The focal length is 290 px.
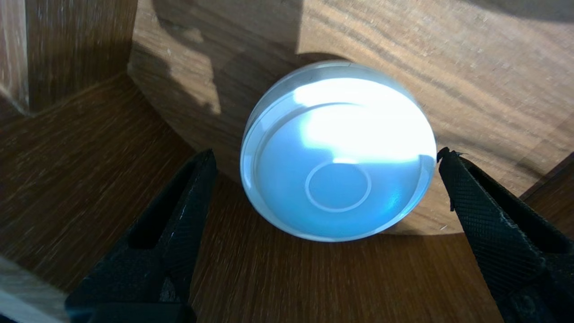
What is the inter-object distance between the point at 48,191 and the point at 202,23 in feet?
0.317

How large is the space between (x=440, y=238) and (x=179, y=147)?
0.603 ft

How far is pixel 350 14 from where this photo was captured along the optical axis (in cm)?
13.3

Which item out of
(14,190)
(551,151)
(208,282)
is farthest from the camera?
(551,151)

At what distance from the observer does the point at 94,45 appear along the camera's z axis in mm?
118

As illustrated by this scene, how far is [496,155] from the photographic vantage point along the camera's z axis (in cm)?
16.9

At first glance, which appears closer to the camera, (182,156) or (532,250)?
(532,250)

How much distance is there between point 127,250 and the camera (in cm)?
7.0

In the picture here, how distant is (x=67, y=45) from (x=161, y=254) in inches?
3.42

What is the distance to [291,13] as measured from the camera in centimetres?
13.5

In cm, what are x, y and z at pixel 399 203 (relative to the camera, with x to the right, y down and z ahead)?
(4.0, 1.5, 10.4)

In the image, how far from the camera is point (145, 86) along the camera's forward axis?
158 millimetres

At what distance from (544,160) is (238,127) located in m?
0.181

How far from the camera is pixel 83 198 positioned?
0.106 meters

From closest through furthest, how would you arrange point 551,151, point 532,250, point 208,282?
point 532,250 → point 208,282 → point 551,151

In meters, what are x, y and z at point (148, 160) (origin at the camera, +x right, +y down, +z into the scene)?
(-0.070, -0.001, 0.143)

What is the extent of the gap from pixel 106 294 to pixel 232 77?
0.386 feet

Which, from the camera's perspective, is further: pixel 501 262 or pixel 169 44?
pixel 169 44

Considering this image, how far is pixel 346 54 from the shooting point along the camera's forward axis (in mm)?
143

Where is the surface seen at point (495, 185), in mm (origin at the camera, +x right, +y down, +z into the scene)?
(63, 7, 87)

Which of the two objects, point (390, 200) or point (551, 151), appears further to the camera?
point (551, 151)

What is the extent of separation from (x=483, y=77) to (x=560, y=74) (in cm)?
3.6

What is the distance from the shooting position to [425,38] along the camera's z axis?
13.7 cm
